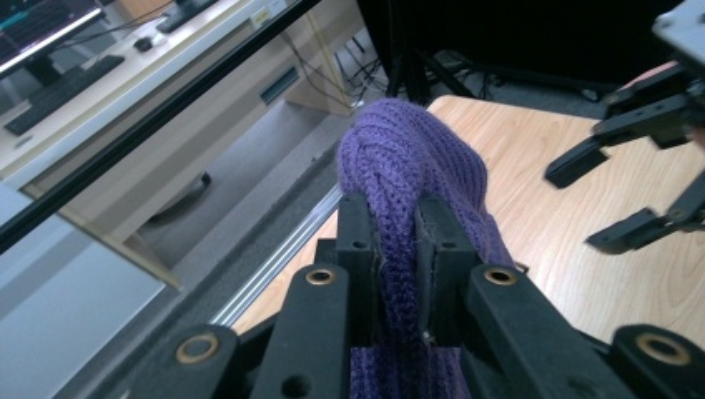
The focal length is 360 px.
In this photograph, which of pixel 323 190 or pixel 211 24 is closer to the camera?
pixel 211 24

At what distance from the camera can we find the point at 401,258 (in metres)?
0.093

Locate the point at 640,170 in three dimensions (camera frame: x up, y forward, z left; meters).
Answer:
(0.041, 0.497, -0.400)

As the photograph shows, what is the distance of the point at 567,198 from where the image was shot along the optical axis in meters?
0.507

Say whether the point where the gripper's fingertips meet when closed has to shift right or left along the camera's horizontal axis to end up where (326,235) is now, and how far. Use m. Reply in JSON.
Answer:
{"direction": "left", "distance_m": 0.054}

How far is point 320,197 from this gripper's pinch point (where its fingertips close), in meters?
1.443

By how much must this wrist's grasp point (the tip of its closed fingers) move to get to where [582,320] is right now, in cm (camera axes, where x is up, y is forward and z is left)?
(-12.9, 29.2, -25.1)

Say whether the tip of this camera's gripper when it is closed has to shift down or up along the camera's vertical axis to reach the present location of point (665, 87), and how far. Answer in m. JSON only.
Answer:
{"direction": "up", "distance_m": 0.078}

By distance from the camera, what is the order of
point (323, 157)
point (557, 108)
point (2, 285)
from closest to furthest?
point (2, 285)
point (557, 108)
point (323, 157)

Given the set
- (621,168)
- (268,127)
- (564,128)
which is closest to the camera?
(621,168)

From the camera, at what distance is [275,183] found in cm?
170.7

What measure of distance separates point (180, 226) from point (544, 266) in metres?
1.684

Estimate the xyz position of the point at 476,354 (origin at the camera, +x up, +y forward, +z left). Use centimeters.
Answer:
(-3.1, 7.1, -2.4)

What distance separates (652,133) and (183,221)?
1.852 meters

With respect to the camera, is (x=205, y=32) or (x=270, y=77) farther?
(x=270, y=77)

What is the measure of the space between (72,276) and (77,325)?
19.7 cm

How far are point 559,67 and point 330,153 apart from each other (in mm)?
1002

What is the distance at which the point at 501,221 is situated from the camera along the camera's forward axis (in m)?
0.520

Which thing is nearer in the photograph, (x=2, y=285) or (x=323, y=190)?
(x=2, y=285)

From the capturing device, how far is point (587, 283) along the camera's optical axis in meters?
0.428

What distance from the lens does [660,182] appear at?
477mm

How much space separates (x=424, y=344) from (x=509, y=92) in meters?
1.744

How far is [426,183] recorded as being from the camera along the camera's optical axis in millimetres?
113

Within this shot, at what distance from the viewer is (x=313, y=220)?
1471 millimetres

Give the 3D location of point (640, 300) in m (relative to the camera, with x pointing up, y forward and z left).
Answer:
(-0.112, 0.399, -0.321)

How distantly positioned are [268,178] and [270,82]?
0.462m

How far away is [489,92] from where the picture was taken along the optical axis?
165.7 centimetres
